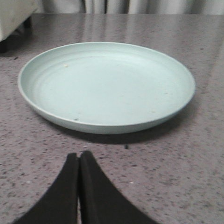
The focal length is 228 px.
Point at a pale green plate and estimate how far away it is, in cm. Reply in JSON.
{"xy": [106, 84], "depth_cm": 29.7}
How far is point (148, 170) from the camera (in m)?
0.189
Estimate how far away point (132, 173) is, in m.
0.187
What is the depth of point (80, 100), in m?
0.267
